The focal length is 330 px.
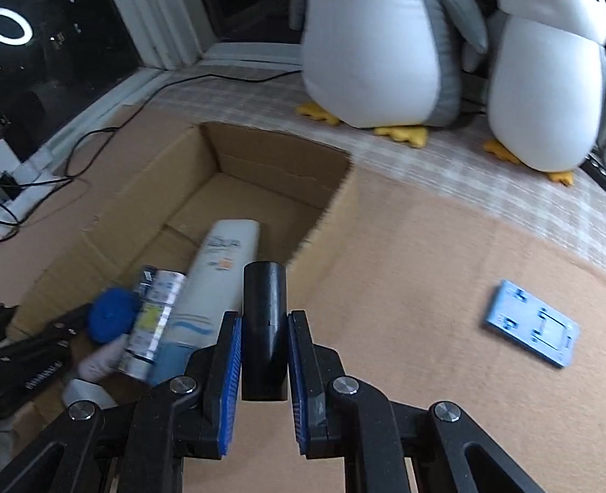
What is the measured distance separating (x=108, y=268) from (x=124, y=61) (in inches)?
18.95

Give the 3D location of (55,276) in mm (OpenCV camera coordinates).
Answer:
(-197, 26, 212)

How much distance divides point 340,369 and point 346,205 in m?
0.142

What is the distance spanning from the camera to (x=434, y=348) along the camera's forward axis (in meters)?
0.200

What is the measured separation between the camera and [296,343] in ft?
0.339

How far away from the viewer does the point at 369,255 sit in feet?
0.814

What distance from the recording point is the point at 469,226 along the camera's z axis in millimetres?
248

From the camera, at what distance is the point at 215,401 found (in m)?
0.073

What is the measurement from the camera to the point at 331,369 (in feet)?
0.298

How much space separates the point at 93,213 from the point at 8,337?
0.192 m

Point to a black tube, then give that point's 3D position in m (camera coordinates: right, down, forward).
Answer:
(265,324), at (-0.013, 0.027, 0.114)

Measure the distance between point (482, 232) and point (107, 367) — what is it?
0.302 metres

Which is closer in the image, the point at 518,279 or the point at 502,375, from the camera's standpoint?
the point at 502,375

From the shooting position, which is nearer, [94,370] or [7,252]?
[94,370]

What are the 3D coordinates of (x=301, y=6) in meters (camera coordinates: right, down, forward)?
(0.007, -0.268, 0.303)

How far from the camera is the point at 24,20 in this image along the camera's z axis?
296 mm

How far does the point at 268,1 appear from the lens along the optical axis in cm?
41.9

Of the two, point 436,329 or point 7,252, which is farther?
point 7,252
